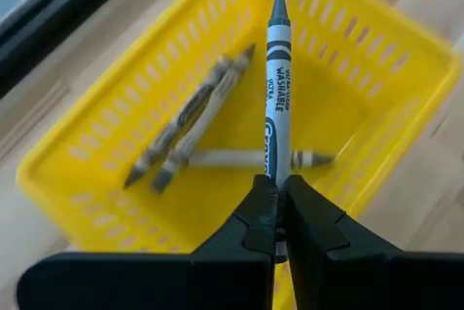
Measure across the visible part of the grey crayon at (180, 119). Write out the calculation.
Actual size ≈ 9.1 cm
Edges: (125, 187), (230, 58)
Size in the image = √((230 - 125)² + (187 - 58)²) = 166 px
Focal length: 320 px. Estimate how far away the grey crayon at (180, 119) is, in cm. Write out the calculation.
Depth = focal length · actual size / size in the image = 320 · 9.1 / 166 = 17.5 cm
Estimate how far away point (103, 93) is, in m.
0.130
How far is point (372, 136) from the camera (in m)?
0.155
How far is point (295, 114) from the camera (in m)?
0.179
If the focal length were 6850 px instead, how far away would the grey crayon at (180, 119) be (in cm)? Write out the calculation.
Depth = focal length · actual size / size in the image = 6850 · 9.1 / 166 = 375.5 cm
